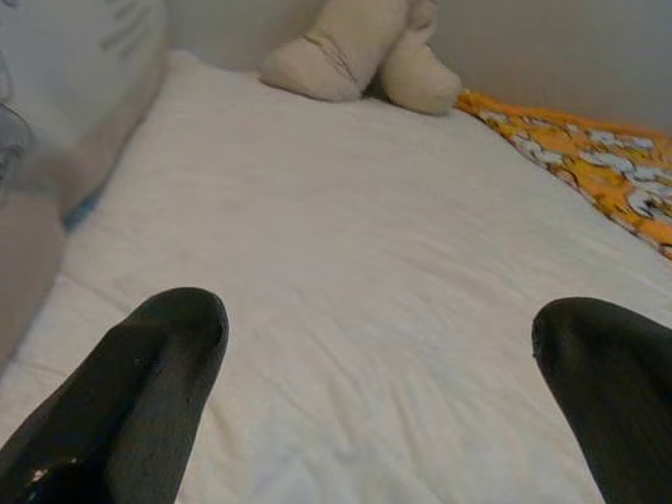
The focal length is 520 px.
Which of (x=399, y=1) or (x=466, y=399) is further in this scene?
(x=399, y=1)

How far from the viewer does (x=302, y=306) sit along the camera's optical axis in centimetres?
48.2

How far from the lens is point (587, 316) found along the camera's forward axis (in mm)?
89

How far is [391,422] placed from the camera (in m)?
0.379

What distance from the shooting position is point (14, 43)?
1.262 ft

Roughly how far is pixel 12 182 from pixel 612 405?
40.1cm

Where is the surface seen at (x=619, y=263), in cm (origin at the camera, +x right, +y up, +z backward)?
(40.6, -1.7, -73.1)

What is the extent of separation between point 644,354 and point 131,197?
23.32 inches

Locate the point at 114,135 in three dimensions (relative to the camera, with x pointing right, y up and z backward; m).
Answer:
(-0.260, 0.137, -0.614)

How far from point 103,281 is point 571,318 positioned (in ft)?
1.411

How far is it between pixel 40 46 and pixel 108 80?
17.3 centimetres

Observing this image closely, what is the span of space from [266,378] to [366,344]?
10.2cm

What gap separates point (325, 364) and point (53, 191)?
271mm

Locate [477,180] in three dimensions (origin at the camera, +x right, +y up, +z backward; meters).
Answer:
(0.248, 0.124, -0.909)

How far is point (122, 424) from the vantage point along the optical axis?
0.061 m

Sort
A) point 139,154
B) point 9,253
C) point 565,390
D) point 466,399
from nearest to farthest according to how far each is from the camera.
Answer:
point 565,390 → point 9,253 → point 466,399 → point 139,154

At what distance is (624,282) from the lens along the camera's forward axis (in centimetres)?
67.9

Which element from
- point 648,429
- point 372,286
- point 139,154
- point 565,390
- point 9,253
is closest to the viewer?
point 648,429

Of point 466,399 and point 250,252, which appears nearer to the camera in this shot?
point 466,399

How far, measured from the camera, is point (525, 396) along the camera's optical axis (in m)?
0.437

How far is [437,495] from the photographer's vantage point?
13.23 inches

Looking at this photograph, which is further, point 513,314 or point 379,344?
point 513,314

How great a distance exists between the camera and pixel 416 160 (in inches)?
36.71
